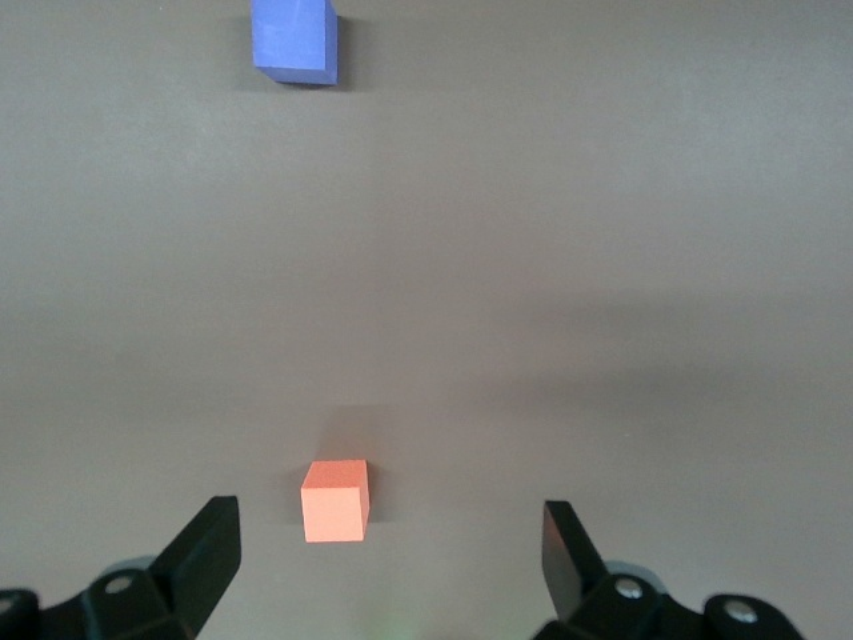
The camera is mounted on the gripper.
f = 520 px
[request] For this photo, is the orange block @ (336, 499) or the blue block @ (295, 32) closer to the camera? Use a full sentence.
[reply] Checking the orange block @ (336, 499) against the blue block @ (295, 32), the one with less depth is the blue block.
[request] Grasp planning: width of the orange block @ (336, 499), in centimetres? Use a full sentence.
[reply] In reality, the orange block @ (336, 499) is 6.8 centimetres wide.
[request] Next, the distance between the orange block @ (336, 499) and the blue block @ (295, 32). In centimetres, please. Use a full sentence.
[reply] The distance from the orange block @ (336, 499) to the blue block @ (295, 32) is 42.7 centimetres.
